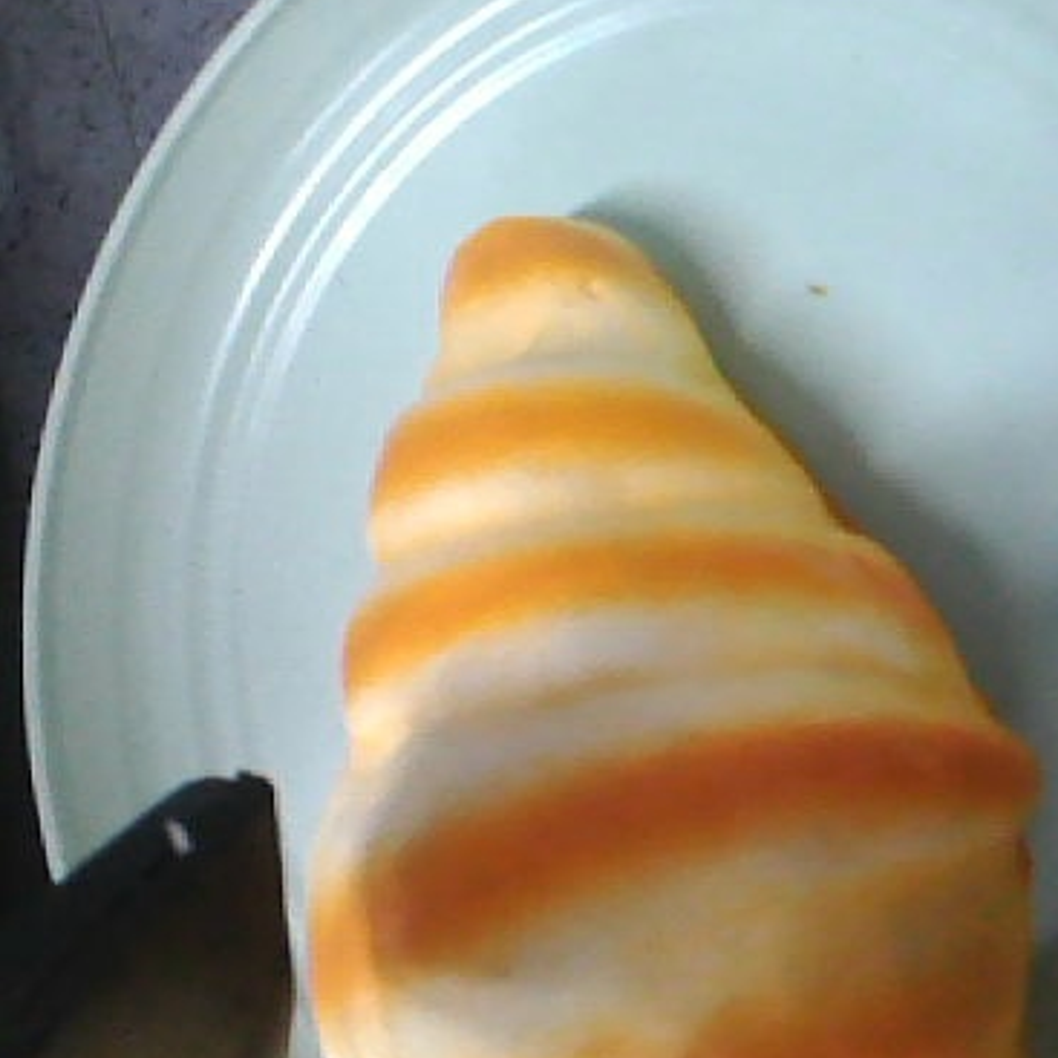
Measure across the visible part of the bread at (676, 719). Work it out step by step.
Physical size ≈ 7.0 cm
Opposite edges: (347, 707), (1013, 732)
Size in the image = √((1013 - 347)² + (732 - 707)²) = 666 px
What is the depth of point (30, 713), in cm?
21.6
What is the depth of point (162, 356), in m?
0.225
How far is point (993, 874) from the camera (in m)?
0.132
